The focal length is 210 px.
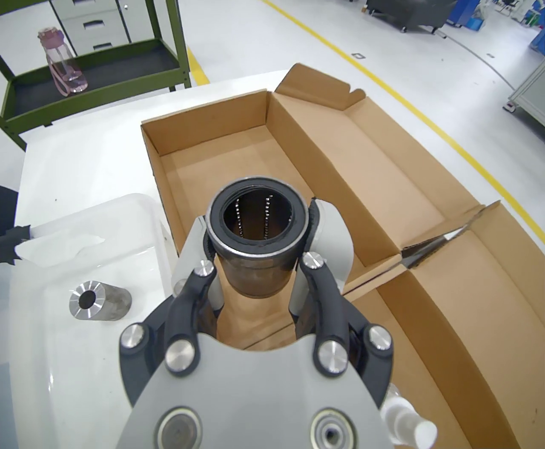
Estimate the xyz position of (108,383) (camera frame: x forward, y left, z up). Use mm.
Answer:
(202, 166, -177)

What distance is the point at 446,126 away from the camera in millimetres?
1418

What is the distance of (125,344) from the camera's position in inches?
2.54

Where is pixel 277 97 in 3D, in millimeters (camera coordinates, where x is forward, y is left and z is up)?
(328, -20, 196)

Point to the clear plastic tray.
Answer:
[128,204]

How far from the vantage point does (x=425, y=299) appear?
0.630 ft

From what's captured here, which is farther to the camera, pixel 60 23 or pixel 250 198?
pixel 60 23

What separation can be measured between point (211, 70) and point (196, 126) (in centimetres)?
166.2

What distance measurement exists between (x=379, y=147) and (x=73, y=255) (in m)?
0.506

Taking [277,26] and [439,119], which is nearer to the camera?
[439,119]

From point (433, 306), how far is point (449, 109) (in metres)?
2.122

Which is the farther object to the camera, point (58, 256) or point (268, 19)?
point (268, 19)

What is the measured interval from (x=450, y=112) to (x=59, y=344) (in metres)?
2.381

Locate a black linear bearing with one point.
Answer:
[257,251]

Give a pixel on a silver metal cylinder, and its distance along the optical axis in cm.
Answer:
[100, 301], 19.4 cm

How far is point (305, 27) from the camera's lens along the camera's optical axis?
2103 mm

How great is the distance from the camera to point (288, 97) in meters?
0.346

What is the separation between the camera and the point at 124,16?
116.7cm

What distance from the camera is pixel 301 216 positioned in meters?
0.107

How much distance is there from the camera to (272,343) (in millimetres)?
171
